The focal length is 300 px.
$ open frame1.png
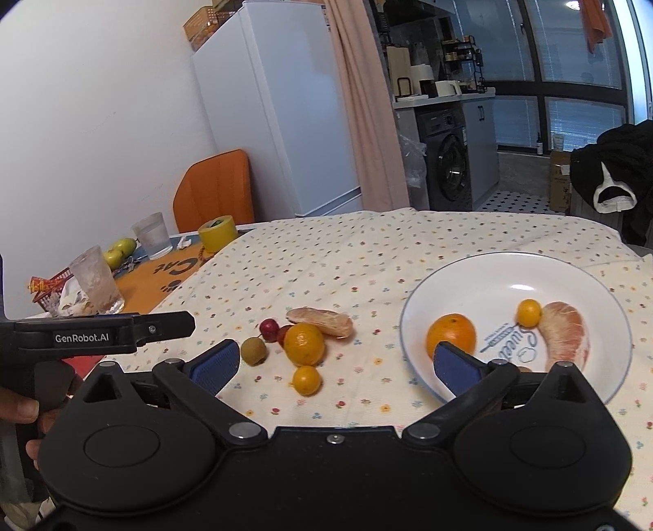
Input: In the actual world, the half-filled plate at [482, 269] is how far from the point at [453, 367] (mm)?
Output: 215 mm
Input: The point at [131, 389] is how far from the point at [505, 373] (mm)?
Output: 106 mm
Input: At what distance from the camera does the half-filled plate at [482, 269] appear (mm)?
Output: 290 mm
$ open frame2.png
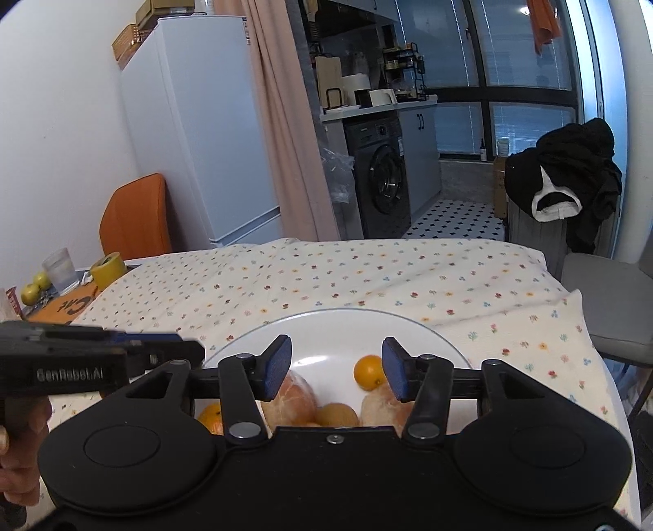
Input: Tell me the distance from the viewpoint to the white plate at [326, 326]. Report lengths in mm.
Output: 244 mm
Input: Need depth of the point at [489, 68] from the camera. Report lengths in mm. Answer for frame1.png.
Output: 2002 mm
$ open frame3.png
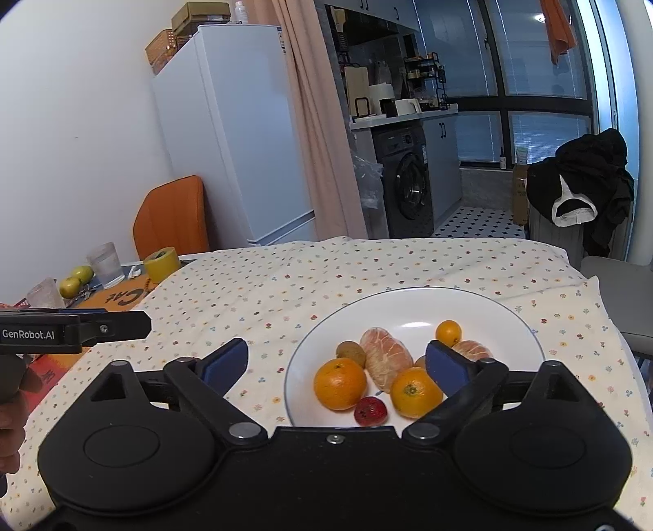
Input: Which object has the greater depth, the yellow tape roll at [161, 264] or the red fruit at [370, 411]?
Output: the yellow tape roll
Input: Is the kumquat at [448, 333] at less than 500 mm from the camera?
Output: yes
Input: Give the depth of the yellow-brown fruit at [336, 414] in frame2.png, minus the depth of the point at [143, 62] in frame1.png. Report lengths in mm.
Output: -757 mm
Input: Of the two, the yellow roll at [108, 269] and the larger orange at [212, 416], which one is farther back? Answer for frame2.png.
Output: the yellow roll
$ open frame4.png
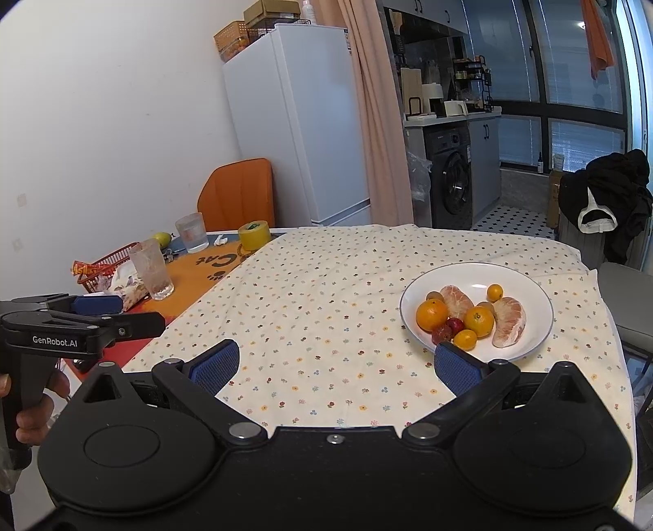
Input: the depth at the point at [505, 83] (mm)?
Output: 2085 mm
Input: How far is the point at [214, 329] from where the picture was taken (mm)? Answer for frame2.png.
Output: 313 mm
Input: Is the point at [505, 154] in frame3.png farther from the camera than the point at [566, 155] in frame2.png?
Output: yes
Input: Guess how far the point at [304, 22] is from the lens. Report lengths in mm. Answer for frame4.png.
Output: 1041 mm
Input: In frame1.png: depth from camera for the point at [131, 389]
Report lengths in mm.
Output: 63 mm
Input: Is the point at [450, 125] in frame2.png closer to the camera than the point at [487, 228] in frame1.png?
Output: no
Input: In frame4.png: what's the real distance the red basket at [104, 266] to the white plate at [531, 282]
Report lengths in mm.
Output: 960 mm
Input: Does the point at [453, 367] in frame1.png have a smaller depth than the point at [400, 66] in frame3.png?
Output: yes
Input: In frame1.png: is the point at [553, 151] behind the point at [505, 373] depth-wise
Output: yes
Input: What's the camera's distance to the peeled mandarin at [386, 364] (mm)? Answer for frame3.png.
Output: 247 mm
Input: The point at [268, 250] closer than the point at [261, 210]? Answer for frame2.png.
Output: yes
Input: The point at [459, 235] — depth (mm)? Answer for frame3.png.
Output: 2099 mm
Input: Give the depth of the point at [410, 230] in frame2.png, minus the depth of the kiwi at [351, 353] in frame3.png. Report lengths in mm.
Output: 1857 mm
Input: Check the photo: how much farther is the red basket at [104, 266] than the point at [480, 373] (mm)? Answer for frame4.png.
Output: 573 mm
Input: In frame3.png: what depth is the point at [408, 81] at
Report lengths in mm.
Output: 2333 mm
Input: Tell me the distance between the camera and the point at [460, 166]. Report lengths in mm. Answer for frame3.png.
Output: 2457 mm
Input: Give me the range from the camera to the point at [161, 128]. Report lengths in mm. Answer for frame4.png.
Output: 1165 mm
